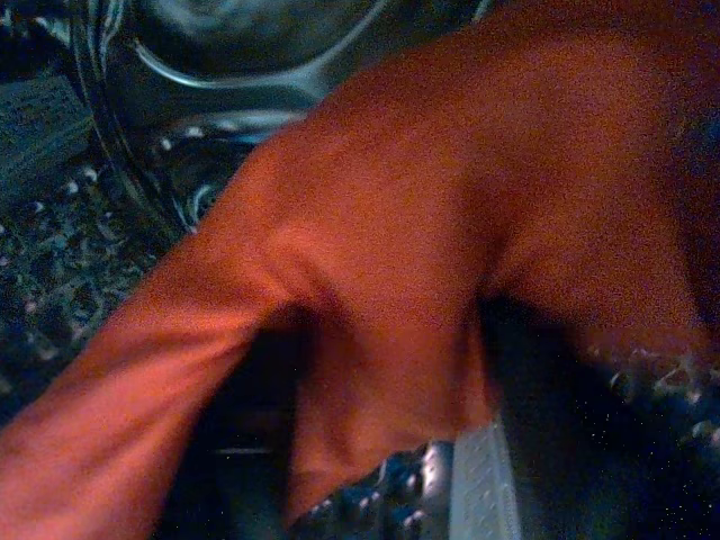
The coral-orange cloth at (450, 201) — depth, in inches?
The camera is 4 in from the coral-orange cloth at (450, 201).
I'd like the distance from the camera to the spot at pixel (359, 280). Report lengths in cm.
About 9 cm.
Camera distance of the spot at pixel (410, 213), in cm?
The depth is 9 cm.
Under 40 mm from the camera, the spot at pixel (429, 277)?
No
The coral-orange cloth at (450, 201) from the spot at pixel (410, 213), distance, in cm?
Looks like 1 cm.
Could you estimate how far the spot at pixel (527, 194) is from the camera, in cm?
Roughly 9 cm.
